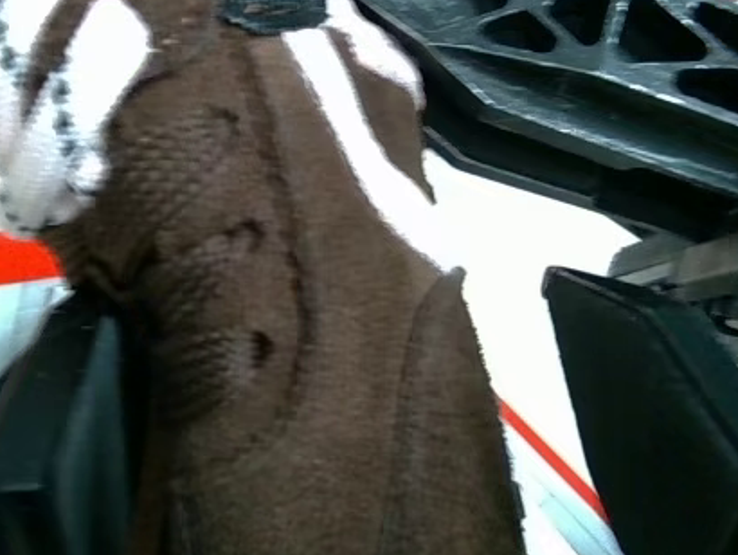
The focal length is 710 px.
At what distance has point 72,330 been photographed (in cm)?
6.9

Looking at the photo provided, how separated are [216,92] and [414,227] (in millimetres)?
32

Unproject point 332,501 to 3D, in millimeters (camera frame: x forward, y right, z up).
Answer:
(76, -4, -24)

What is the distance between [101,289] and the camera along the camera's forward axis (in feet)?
0.249

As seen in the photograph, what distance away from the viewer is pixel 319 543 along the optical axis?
7.5 cm

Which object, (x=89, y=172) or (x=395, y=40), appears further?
(x=395, y=40)

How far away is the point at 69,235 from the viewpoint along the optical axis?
0.242 feet

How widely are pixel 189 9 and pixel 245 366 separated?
0.039 m

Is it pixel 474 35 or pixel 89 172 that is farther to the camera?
pixel 474 35

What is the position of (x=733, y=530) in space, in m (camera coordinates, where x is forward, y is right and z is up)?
(0.067, 0.032, -0.022)

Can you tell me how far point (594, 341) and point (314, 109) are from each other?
0.045m

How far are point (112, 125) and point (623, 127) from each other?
72 millimetres

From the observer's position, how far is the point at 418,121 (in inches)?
3.98

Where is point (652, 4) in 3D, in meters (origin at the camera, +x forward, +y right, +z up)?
(0.110, 0.042, 0.041)

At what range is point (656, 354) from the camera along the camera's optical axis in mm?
79

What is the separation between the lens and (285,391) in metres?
0.076

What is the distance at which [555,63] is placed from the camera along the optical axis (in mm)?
101

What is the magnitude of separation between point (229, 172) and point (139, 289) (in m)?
0.016

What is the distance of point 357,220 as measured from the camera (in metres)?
0.086

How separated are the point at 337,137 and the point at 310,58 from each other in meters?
0.010

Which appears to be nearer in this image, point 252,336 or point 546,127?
point 252,336
